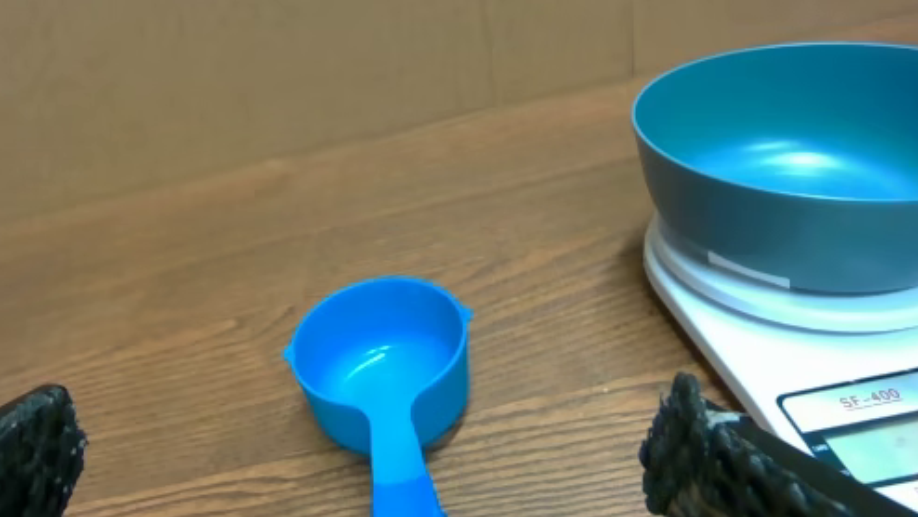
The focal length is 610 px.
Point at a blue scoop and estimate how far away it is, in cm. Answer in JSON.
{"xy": [380, 343], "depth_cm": 33.6}
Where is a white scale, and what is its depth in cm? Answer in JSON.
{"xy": [842, 369], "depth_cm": 25.3}
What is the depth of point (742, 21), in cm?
60.9
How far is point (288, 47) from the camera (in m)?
0.57
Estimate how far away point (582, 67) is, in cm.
61.5
